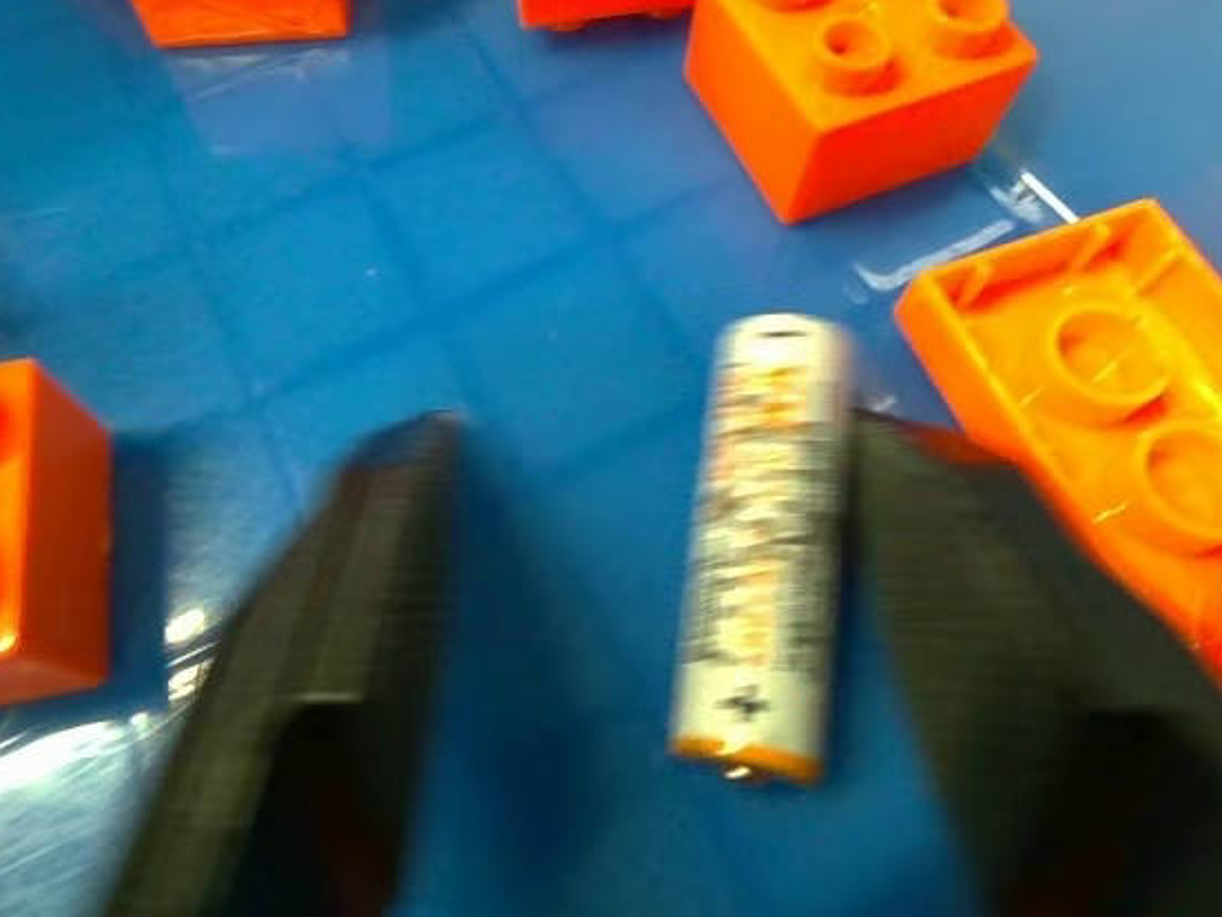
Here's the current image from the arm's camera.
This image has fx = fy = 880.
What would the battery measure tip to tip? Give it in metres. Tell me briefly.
Lengthwise, the battery comes in at around 0.05 m.
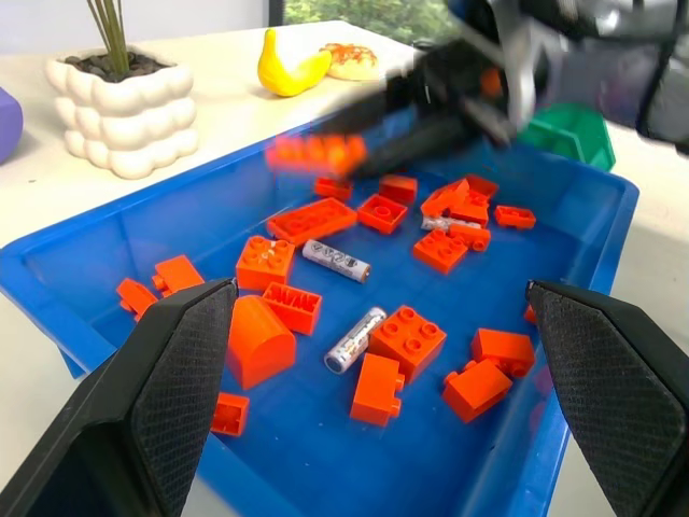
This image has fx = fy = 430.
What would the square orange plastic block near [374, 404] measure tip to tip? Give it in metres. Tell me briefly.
Lengthwise, the square orange plastic block near [374, 404] comes in at around 0.03 m.
